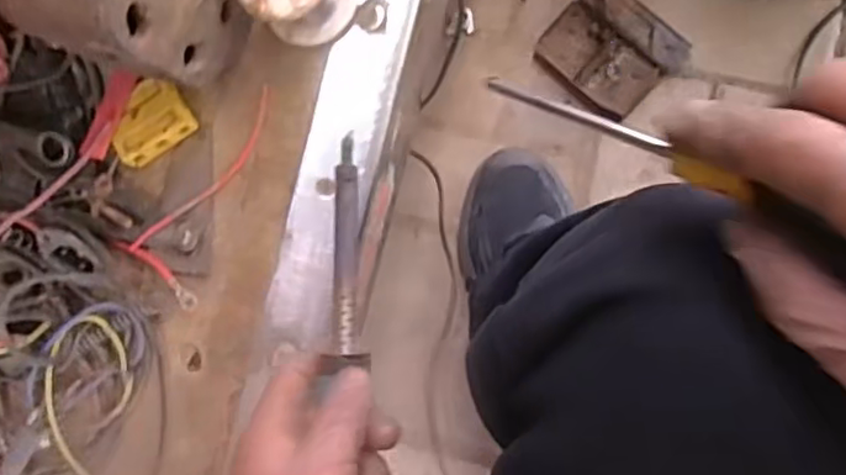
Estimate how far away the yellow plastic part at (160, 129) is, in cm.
43.6
